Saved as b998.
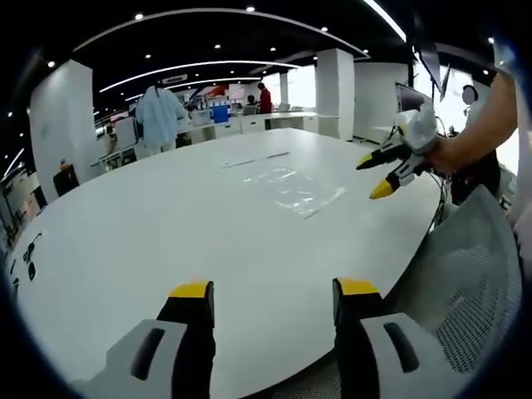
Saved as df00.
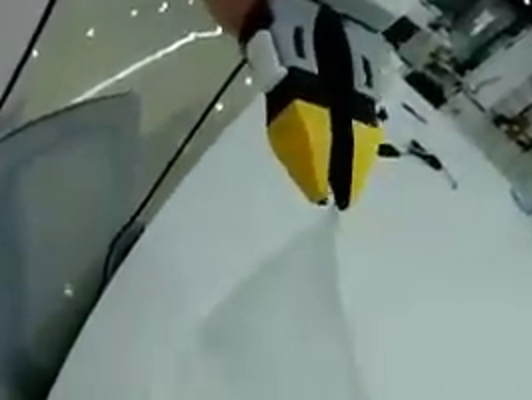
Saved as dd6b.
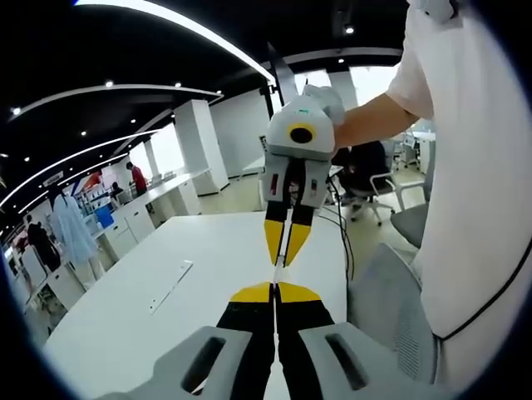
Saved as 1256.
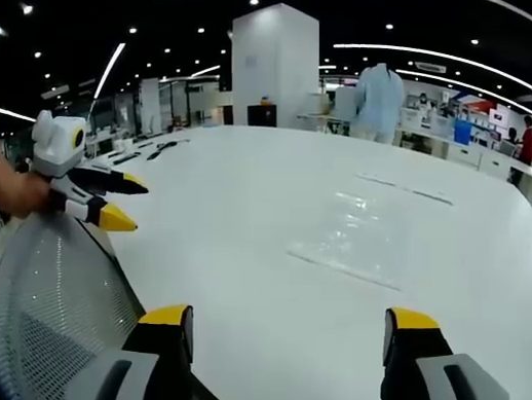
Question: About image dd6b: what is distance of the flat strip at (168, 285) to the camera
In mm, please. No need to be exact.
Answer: 525 mm

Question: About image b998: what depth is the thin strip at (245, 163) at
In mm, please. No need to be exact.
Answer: 611 mm

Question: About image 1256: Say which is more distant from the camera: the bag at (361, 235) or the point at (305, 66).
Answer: The point at (305, 66)

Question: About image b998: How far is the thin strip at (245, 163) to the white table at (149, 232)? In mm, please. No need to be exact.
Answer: 405 mm

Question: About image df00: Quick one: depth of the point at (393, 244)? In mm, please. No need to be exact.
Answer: 754 mm

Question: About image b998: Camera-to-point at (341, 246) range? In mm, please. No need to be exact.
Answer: 258 mm

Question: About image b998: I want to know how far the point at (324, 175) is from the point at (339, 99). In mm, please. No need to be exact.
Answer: 3971 mm

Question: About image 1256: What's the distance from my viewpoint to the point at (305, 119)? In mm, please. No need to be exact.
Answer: 3058 mm

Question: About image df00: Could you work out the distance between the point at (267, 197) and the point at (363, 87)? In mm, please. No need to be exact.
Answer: 425 mm

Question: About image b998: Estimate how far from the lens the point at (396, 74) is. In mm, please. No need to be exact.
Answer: 2565 mm

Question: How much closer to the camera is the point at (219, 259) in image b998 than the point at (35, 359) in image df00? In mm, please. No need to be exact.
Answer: 76 mm

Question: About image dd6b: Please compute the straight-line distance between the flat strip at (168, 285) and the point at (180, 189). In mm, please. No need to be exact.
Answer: 2724 mm

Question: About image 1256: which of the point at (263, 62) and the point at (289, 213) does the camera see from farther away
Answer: The point at (263, 62)

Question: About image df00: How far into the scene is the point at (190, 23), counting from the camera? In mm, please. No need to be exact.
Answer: 3441 mm

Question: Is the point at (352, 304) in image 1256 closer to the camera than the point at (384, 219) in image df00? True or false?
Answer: True

